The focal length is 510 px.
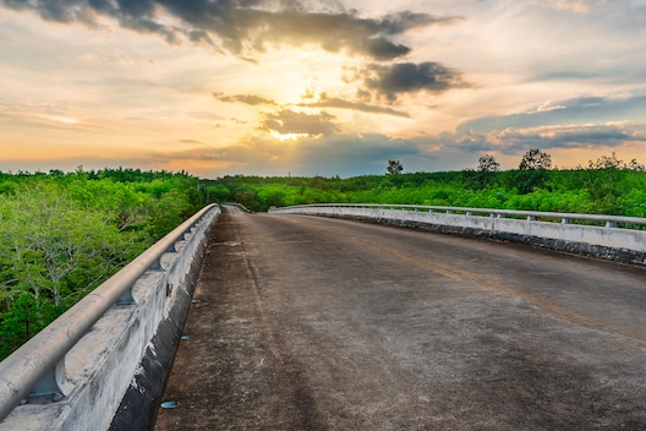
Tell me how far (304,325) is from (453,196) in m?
53.0

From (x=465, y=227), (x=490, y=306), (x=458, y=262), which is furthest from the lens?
(x=465, y=227)

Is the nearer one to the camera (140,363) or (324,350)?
(140,363)

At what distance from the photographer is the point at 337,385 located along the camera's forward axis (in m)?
4.53

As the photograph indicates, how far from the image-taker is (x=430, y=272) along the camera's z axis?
10.5 metres

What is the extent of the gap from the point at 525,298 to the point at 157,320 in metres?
5.51

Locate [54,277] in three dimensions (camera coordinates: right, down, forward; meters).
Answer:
(-17.46, 4.03, 33.25)

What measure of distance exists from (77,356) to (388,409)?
231 centimetres

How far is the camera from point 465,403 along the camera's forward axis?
4079 mm

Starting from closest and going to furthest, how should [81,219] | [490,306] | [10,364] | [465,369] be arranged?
[10,364]
[465,369]
[490,306]
[81,219]

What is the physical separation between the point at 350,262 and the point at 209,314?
5.30m

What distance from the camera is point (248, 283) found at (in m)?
9.68

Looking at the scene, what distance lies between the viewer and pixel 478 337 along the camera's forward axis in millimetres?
5841

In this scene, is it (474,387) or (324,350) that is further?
(324,350)

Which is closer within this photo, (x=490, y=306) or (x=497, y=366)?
(x=497, y=366)

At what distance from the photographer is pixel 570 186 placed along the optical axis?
131 feet

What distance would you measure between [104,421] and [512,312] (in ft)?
17.9

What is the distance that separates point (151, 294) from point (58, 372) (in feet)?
7.94

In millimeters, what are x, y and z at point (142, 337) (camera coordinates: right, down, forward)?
(-1650, 1116, 4663)

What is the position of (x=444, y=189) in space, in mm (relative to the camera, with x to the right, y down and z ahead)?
(16194, -3474, 67402)

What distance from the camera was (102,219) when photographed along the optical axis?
44801mm

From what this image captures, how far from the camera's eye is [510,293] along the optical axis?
8272 millimetres

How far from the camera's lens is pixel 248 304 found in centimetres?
787
